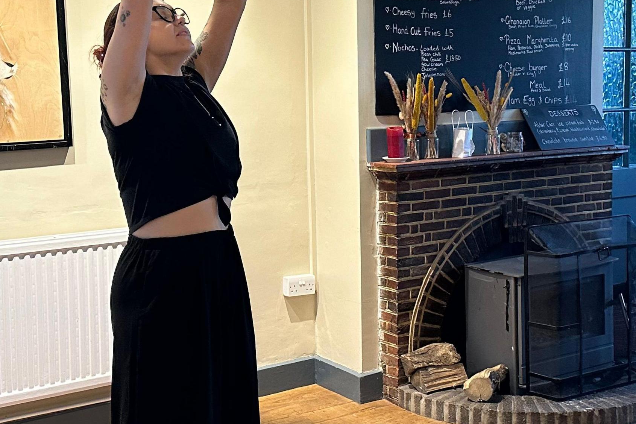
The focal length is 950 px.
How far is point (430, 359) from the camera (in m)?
4.504
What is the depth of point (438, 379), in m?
4.469
